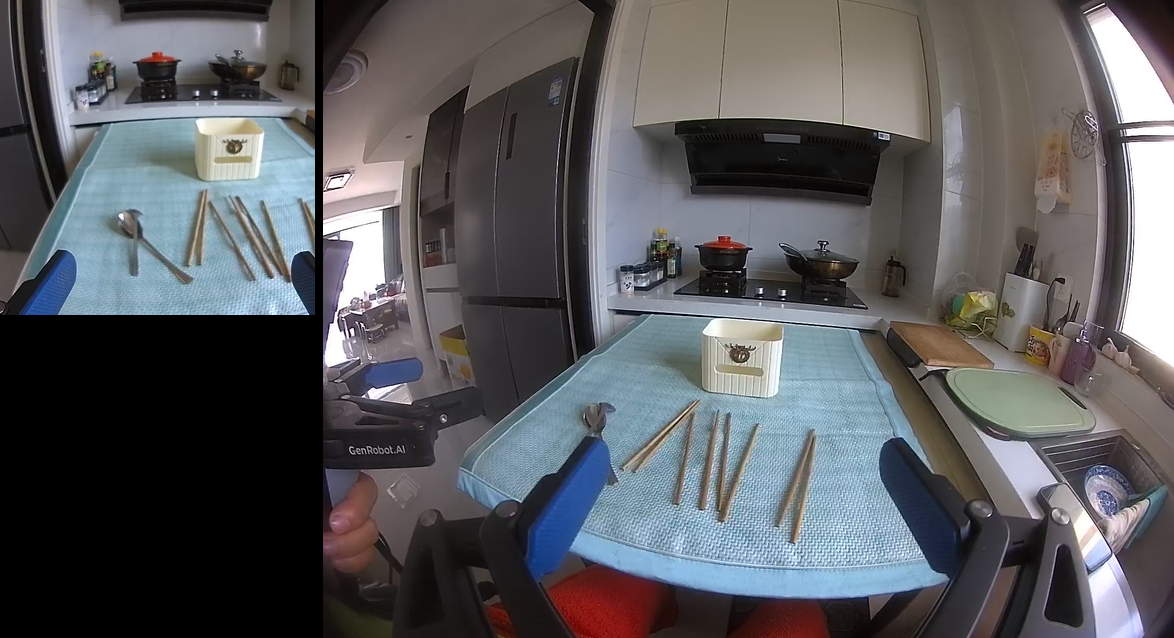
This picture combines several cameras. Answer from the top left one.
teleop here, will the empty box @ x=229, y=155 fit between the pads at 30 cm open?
Yes
